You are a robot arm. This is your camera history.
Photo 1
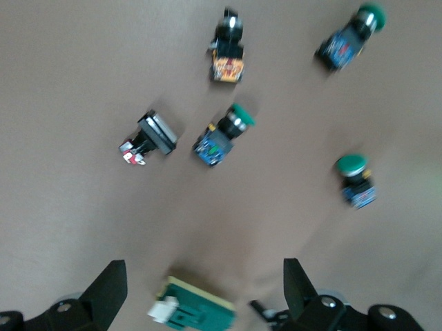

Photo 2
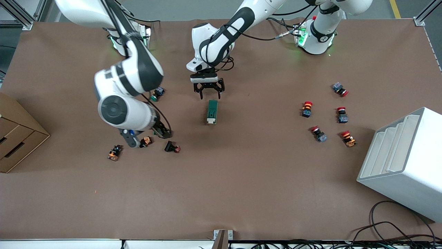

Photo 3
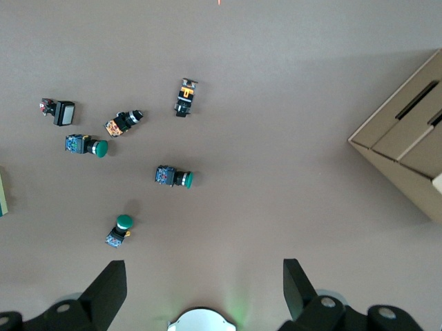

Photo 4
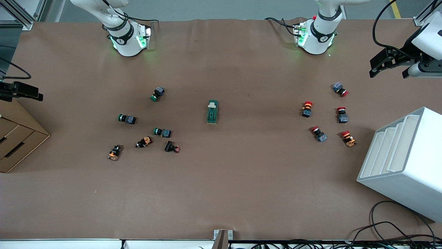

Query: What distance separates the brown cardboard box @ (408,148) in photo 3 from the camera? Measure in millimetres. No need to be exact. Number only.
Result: 414
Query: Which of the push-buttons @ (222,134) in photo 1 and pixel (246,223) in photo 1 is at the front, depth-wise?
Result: push-buttons @ (222,134) in photo 1
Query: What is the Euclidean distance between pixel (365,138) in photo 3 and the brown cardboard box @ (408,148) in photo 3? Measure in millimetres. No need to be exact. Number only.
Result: 119
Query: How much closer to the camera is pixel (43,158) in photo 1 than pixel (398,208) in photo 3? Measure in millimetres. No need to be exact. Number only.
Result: 321
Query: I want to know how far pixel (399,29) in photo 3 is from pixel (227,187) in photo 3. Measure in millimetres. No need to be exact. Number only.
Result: 468
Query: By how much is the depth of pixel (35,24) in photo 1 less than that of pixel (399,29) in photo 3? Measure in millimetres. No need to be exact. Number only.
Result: 240
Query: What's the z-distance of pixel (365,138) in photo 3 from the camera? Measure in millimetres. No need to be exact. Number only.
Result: 529
